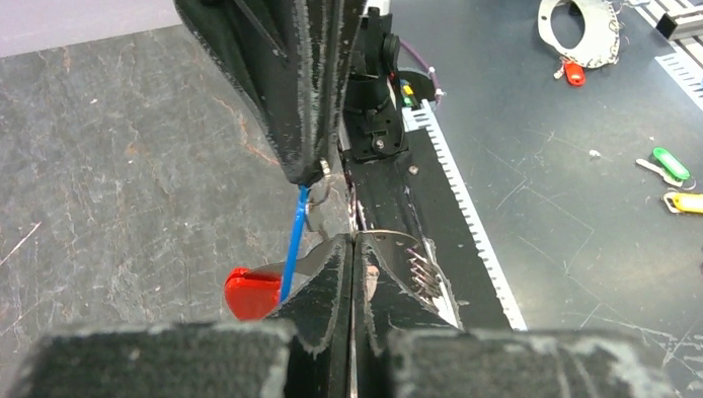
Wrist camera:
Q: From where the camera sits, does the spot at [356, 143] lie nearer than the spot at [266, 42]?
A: Nope.
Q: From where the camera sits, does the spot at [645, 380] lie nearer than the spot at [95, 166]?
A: Yep.
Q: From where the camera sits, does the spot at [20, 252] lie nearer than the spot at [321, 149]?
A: Nope.
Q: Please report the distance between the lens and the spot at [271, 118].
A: 143 mm.
